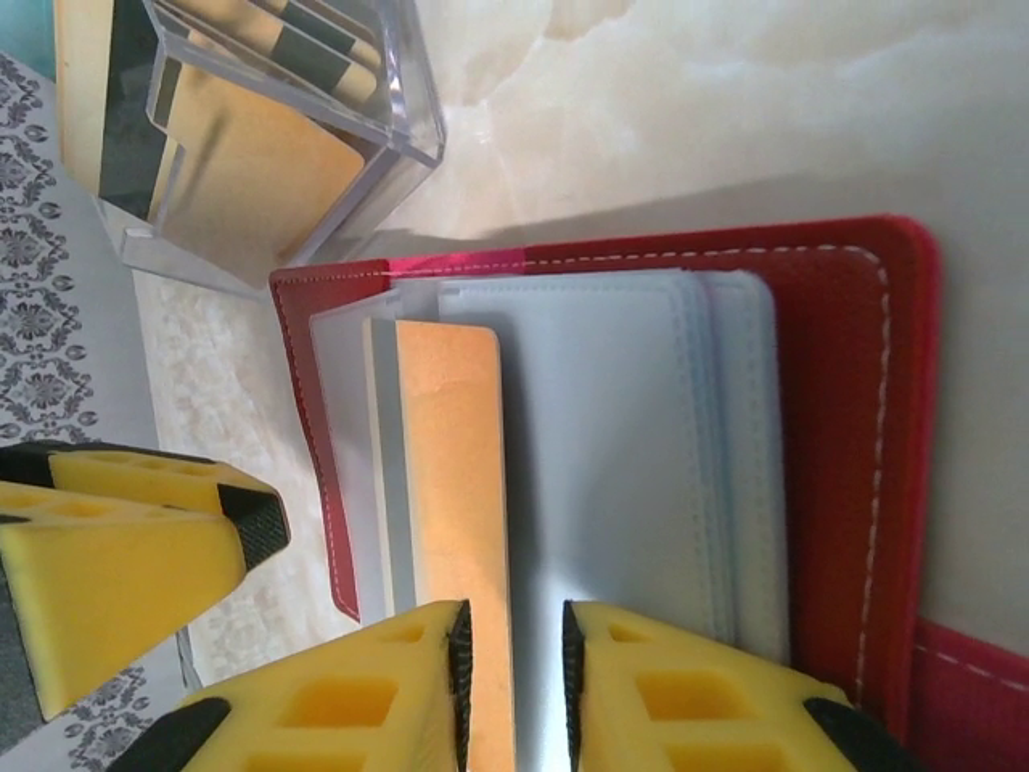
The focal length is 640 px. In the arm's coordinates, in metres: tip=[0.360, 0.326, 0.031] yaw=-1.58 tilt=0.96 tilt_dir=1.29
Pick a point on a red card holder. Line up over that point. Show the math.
Red card holder: pixel (856, 282)
Spot straight below the gripper: (562, 612)
Gap right in the picture ~ 0.035 m
Gap up in the picture ~ 0.052 m
Picture right, in the arm's axes = (cos(yaw), sin(yaw)) = (cos(-1.58), sin(-1.58)) = (-0.009, -1.000)
Picture up, in the arm's axes = (-sin(yaw), cos(yaw)) = (1.000, -0.009)
Move = gap right * picture right + gap up * picture up = 0.035 * (-0.009, -1.000) + 0.052 * (1.000, -0.009) = (0.052, -0.035) m
New position = tip + move = (0.360, 0.326) + (0.052, -0.035) = (0.412, 0.291) m
Length of the move = sqrt(0.052**2 + (-0.035)**2) = 0.063 m
Lined up before moving (within 0.02 m)? 0.063 >= 0.02, so no
